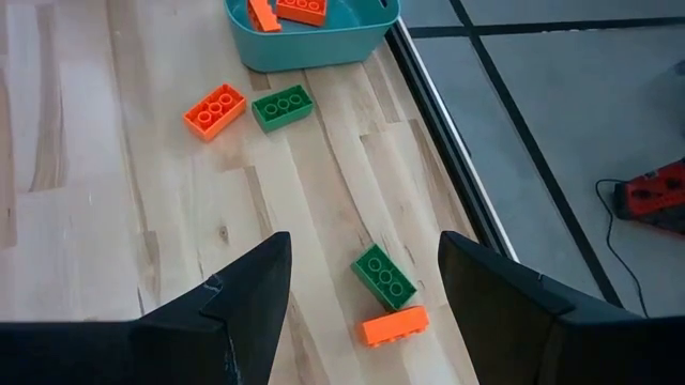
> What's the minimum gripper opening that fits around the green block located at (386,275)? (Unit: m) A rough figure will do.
approximately 0.04 meters
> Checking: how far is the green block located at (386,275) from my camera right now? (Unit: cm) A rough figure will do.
approximately 36 centimeters
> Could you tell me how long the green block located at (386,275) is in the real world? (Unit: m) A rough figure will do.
approximately 0.06 meters
